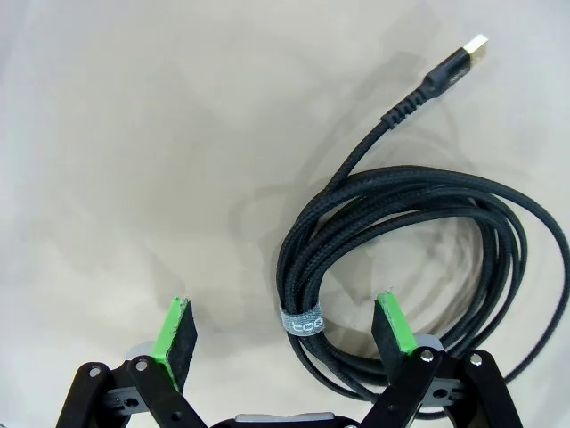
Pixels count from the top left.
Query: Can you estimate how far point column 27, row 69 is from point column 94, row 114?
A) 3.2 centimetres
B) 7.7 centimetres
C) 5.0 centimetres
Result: C) 5.0 centimetres
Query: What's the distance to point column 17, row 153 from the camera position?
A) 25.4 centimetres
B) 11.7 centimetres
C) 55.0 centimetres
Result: B) 11.7 centimetres
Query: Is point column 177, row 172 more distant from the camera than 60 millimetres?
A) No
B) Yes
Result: B) Yes
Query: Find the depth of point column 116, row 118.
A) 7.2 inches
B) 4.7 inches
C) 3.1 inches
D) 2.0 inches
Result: B) 4.7 inches
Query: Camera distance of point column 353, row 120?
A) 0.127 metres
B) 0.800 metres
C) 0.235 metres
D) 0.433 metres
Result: A) 0.127 metres
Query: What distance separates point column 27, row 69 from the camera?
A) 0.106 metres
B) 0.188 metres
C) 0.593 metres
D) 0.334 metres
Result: A) 0.106 metres
